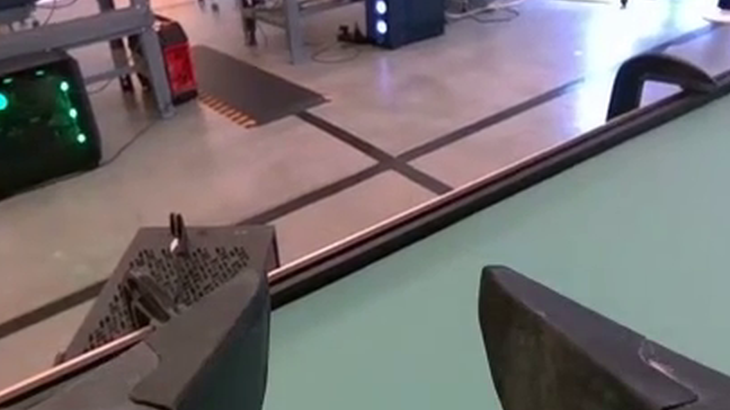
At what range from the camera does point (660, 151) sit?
22.32 inches

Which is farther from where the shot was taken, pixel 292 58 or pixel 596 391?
pixel 292 58

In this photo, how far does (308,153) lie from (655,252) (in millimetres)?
1871

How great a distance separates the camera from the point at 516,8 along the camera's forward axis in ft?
12.39

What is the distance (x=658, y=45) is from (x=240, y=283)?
135.11 inches

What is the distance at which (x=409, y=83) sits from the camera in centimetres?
279.0

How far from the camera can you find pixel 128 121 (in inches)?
103.61

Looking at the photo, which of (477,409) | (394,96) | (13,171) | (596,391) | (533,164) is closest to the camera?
(596,391)

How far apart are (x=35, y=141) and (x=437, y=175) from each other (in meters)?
1.48

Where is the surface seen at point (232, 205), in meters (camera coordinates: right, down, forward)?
(-0.454, 0.003, 1.960)

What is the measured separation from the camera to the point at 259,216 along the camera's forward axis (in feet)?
6.22

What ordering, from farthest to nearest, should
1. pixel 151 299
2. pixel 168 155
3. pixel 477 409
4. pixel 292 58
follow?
1. pixel 292 58
2. pixel 168 155
3. pixel 151 299
4. pixel 477 409

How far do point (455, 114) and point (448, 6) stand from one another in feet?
4.87

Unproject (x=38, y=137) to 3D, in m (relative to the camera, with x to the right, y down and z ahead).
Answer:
(-1.216, -0.250, 2.068)

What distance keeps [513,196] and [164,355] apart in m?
0.47

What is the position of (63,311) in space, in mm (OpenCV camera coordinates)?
(-851, 302, 1582)

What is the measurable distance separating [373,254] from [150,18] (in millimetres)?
2234

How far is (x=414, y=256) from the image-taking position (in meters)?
0.45

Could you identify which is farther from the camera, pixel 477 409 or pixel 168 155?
pixel 168 155

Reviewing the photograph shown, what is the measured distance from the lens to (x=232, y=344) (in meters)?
0.08

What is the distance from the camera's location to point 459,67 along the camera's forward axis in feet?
9.66

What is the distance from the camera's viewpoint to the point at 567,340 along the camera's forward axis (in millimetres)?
77

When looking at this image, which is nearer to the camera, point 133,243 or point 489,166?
point 133,243
